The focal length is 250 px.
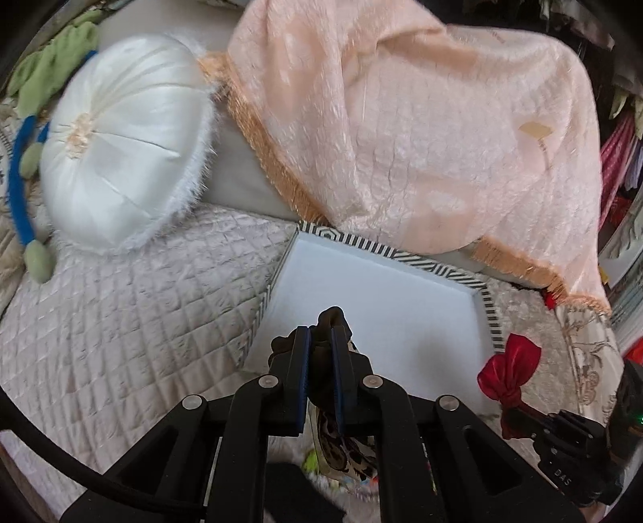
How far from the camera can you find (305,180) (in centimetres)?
36.5

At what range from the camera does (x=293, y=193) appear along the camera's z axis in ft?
1.270

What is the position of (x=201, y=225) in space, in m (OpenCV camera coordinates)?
(-0.200, -0.075, 0.371)

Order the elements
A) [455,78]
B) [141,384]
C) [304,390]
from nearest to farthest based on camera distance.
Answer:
[304,390] < [141,384] < [455,78]

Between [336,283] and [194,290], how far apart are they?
0.189 meters

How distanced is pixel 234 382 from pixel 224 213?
0.990 feet

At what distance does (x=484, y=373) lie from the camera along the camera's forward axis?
18.1 centimetres

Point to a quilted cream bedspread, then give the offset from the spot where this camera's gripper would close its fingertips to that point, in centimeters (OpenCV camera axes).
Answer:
(121, 314), offset (-25.2, 2.1, 10.1)

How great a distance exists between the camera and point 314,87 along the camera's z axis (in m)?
0.257

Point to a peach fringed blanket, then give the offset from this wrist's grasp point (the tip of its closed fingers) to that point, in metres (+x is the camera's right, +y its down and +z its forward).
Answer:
(402,121), offset (0.118, -0.253, 0.171)

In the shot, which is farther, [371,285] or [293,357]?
[371,285]

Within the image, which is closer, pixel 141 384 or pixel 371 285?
pixel 141 384

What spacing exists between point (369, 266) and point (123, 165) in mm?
378

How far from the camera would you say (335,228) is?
1.271ft

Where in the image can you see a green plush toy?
[48,77]

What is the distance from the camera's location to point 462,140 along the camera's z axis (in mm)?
298

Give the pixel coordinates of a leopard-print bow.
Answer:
[342,447]

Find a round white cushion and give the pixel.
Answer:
[121,141]

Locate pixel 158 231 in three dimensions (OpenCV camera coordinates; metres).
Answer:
(-0.228, -0.055, 0.289)

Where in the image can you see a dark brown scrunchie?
(328, 322)

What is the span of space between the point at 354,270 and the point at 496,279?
0.343 m

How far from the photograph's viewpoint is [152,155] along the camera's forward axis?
228 mm

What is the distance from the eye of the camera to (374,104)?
0.297m
